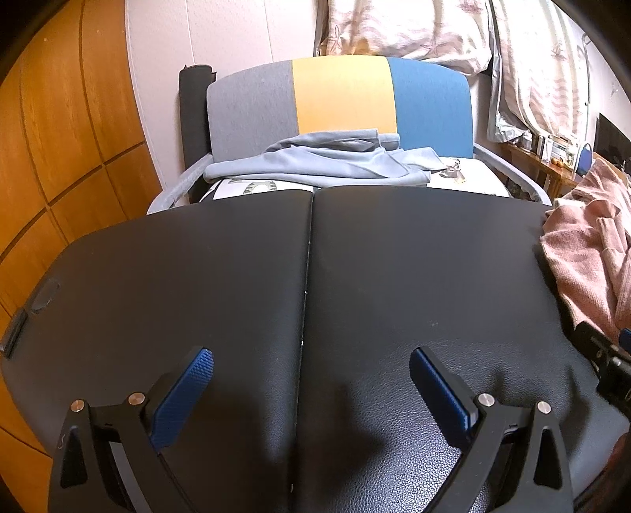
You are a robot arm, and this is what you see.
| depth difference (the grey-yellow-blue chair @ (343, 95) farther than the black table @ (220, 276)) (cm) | 40.5 |
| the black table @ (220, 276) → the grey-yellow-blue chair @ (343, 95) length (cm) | 79.4 |
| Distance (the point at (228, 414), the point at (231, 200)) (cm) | 39.4 |
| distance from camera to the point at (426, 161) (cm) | 65.2 |
